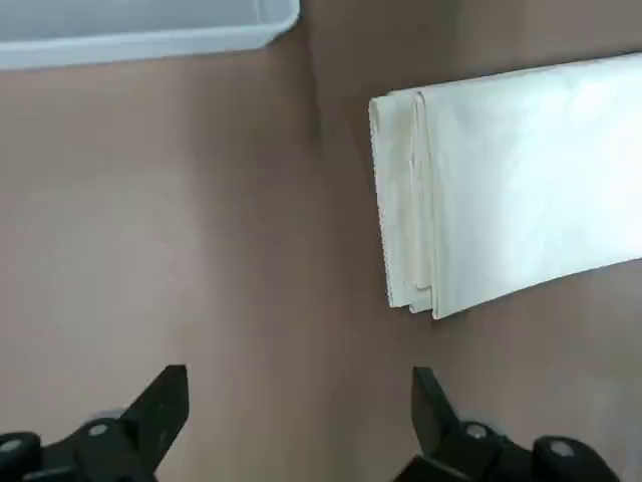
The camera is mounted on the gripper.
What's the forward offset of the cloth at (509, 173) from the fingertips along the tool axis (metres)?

0.280 metres

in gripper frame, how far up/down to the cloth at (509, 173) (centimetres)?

up by 9.6 centimetres

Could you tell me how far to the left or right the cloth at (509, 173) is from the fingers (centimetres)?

right by 20.5 centimetres

